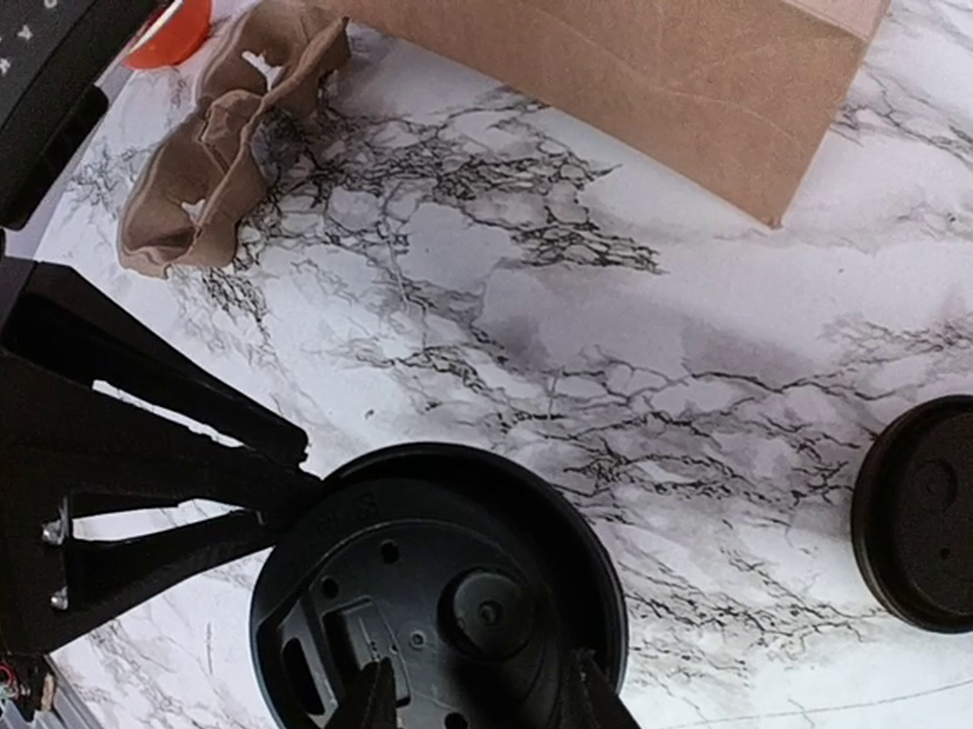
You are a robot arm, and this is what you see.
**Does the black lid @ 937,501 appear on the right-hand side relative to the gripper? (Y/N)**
Y

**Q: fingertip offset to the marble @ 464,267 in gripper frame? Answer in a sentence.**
Head 0.1 inches to the left, 1.0 inches up and 7.9 inches forward.

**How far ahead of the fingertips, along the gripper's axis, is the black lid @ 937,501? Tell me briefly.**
Roughly 2.3 inches.

